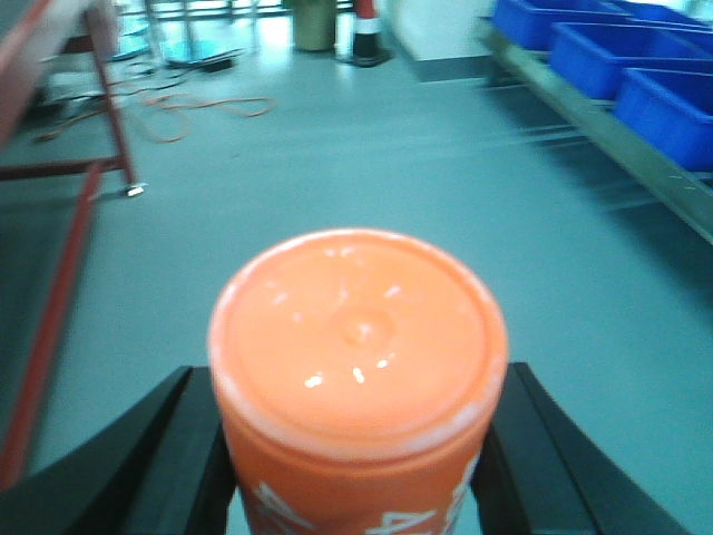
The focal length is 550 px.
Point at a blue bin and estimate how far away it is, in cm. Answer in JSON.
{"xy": [664, 105], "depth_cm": 160.9}
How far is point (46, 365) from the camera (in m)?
1.30
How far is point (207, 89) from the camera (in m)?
2.61
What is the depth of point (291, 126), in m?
2.38
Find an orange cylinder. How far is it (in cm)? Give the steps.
Position in the image: (358, 342)
Edges: (214, 381), (501, 381)
Size in the image = 501 - 214 = 287 px
Real size ≈ 4.7 cm
Depth = focal length * real size / size in the image = 550 * 4.7 / 287 = 9.0 cm
